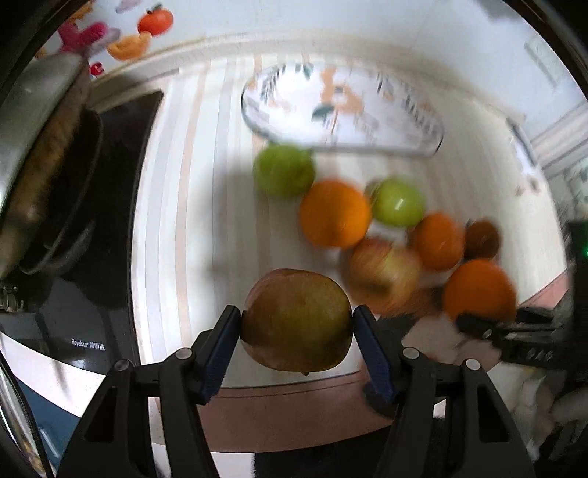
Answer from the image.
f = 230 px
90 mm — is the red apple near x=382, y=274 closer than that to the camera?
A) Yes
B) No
B
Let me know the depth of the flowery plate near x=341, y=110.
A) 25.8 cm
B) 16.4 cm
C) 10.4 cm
A
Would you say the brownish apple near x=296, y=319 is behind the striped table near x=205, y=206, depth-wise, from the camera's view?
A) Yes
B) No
B
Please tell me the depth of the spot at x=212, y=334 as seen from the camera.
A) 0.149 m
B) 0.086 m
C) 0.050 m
B
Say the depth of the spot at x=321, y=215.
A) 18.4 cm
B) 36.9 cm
A
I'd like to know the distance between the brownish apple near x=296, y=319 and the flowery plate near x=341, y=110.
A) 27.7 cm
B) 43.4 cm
A
